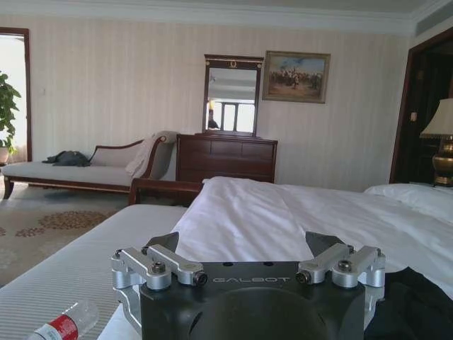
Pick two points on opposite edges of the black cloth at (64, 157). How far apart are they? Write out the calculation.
Real size ≈ 49.4 cm
Edges: (47, 157), (88, 159)
Apparent size = sqrt((88 - 47)^2 + (159 - 157)^2) = 41 px
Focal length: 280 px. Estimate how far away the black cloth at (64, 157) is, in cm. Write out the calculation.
Distance from the camera = focal length * real size / apparent size = 280 * 49.4 / 41 = 337.4 cm
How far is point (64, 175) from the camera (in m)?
3.08
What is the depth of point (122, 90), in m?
3.64
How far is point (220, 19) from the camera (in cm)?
347.6
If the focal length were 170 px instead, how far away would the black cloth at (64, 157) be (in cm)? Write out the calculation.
Distance from the camera = focal length * real size / apparent size = 170 * 49.4 / 41 = 204.8 cm
